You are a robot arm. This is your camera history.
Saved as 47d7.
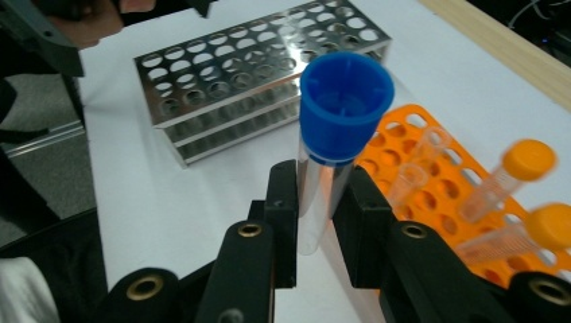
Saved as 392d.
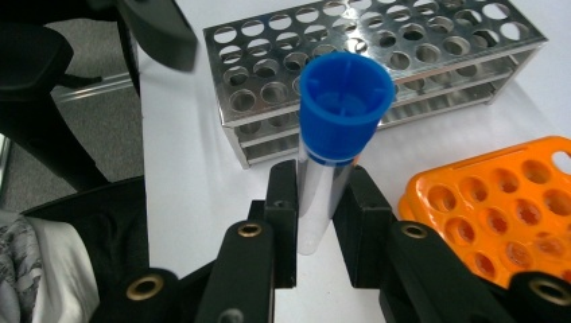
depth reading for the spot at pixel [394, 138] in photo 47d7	25.8 cm
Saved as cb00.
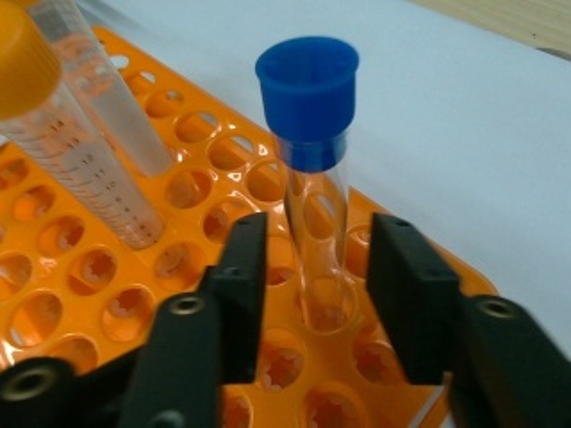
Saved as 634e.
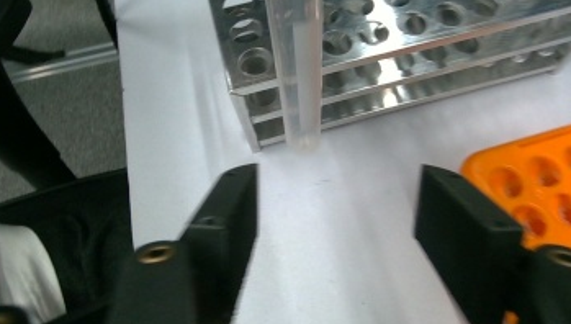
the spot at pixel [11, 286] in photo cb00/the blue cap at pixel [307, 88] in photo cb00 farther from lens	the spot at pixel [11, 286] in photo cb00
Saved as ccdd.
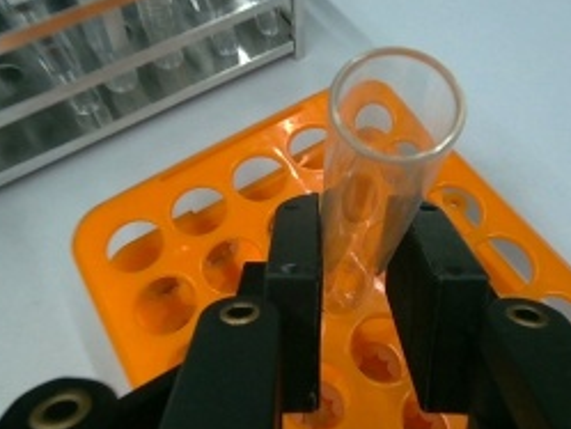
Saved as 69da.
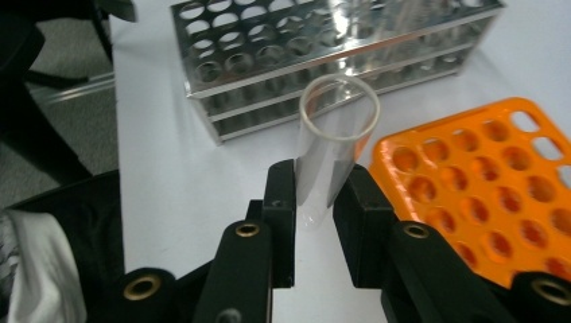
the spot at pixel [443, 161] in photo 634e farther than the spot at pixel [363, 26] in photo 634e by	3.7 cm
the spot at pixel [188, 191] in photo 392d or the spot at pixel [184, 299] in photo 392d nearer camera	the spot at pixel [184, 299] in photo 392d
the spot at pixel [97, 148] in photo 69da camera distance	106.0 cm
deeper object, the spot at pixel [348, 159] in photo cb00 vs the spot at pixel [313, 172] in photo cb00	the spot at pixel [348, 159] in photo cb00
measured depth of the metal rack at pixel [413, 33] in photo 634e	20.1 cm
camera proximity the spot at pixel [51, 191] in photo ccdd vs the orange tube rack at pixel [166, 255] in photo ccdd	the orange tube rack at pixel [166, 255] in photo ccdd
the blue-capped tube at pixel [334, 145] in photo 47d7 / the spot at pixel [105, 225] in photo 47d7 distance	29.5 cm
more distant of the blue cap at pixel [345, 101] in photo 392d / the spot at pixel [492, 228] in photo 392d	the spot at pixel [492, 228] in photo 392d
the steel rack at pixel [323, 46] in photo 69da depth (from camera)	21.3 cm
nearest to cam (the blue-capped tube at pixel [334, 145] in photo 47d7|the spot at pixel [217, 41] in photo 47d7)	the blue-capped tube at pixel [334, 145] in photo 47d7
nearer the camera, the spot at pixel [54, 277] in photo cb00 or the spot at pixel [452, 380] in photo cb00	the spot at pixel [452, 380] in photo cb00
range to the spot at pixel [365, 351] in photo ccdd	14.0 cm
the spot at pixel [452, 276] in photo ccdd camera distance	7.2 cm
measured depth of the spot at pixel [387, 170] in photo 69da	19.2 cm
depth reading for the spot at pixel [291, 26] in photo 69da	22.3 cm
